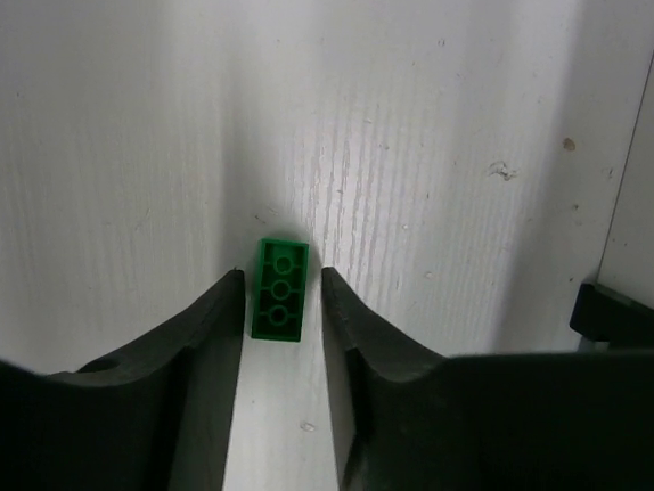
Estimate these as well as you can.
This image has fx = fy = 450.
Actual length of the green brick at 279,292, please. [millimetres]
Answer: 34 millimetres.
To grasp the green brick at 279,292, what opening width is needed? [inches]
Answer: 0.6 inches.
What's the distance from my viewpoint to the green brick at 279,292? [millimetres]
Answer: 151 millimetres.
